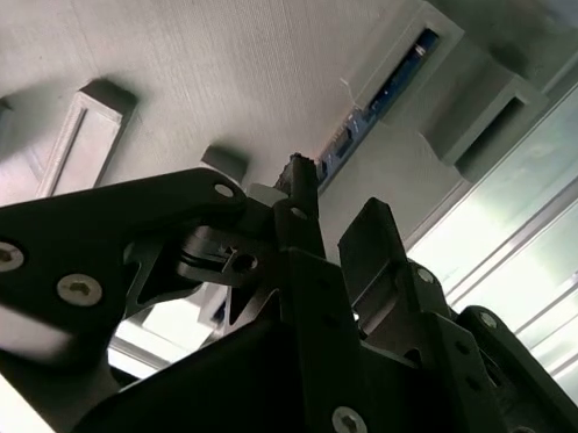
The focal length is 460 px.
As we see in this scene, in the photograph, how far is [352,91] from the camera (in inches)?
6.03

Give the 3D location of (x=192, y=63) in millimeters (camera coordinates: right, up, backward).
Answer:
(-34, 53, -164)

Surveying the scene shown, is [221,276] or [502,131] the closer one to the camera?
[221,276]

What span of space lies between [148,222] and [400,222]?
0.12 meters

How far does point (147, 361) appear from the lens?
249 millimetres

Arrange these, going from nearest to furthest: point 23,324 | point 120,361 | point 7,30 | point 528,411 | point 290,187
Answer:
point 23,324 → point 528,411 → point 290,187 → point 7,30 → point 120,361

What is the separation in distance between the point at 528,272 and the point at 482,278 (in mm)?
21

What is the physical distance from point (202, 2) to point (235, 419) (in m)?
0.14

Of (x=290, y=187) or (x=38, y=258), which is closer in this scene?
(x=38, y=258)

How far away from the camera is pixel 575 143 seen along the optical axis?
0.577ft

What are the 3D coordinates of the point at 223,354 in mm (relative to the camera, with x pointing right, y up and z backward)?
(-11, -23, -76)

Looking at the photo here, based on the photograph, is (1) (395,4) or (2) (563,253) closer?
(1) (395,4)

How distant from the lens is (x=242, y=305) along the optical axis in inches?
4.64

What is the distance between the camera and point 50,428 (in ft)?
0.20

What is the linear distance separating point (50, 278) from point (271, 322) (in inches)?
1.52

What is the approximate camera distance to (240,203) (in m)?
0.12

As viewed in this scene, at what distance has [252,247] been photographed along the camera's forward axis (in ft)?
0.38

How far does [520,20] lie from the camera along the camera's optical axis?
15.2 centimetres

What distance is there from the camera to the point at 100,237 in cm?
8.5

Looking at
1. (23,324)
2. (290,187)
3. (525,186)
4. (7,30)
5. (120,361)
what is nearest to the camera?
(23,324)

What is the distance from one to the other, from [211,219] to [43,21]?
10.6cm

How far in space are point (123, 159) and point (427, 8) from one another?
12.2cm

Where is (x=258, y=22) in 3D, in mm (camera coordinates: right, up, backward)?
(-10, 65, -156)
